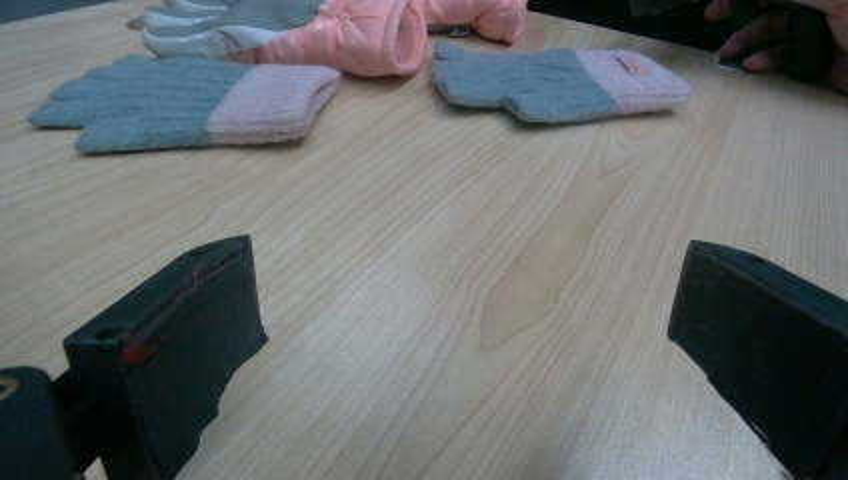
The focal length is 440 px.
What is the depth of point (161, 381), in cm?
6.2
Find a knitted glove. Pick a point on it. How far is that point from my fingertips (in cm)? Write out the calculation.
Where the fingertips would meet: pixel (461, 269), depth ≈ 11.4 cm
Knitted glove: pixel (145, 105), depth ≈ 23.8 cm
Ahead = object depth - fingertip depth = 23.8 - 11.4 = 12.4 cm
Right of the fingertips ≈ -16.4 cm
Down from the fingertips ≈ -8.3 cm
Total distance = √(ahead² + right² + down²) = √(12.4² + (-16.4)² + (-8.3)²) = 22.2 cm
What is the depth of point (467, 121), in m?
0.26
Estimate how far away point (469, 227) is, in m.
0.19
